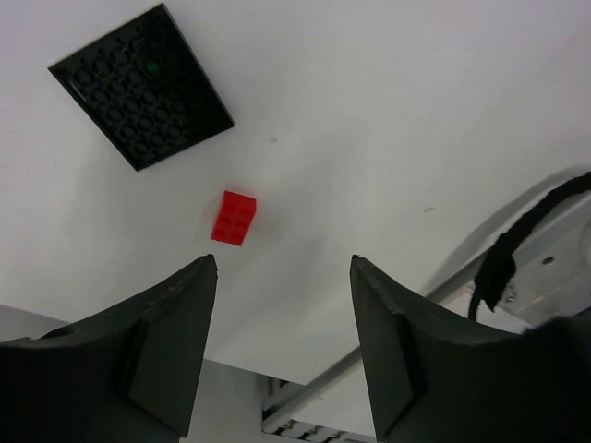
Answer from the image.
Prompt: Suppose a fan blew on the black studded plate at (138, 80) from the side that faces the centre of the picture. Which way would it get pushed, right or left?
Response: Left.

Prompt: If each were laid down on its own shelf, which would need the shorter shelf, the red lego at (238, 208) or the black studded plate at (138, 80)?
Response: The red lego.

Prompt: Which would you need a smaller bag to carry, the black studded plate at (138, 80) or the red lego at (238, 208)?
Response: The red lego.

